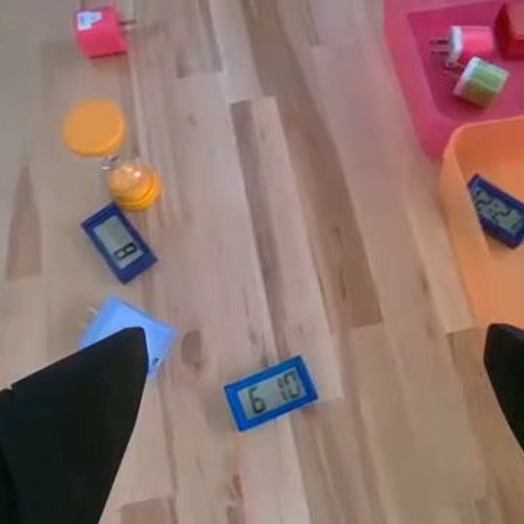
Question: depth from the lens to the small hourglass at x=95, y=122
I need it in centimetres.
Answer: 32.5

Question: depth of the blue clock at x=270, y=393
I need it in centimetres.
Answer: 34.8

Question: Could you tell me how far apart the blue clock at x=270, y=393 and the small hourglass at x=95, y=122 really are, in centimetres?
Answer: 22.9

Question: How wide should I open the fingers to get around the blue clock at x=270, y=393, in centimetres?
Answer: 3.5

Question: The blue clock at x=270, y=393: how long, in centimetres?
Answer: 6.2

